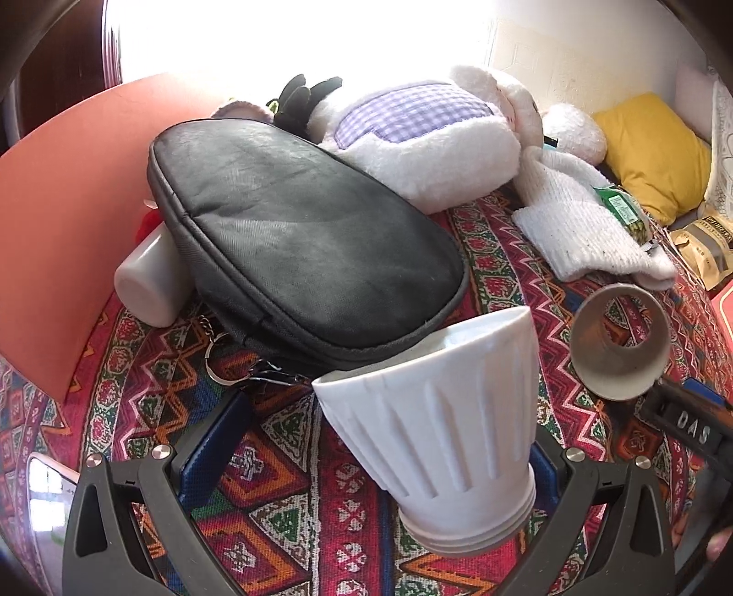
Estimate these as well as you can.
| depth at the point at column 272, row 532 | 6.9 centimeters |
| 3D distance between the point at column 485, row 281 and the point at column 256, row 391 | 12.5 centimeters |
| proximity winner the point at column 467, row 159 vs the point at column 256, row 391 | The point at column 256, row 391 |
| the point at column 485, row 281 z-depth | 14.4 centimeters |
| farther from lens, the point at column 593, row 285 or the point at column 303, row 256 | The point at column 593, row 285 |
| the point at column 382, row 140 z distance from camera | 14.8 centimeters |
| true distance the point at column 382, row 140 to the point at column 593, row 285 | 16.5 centimeters |
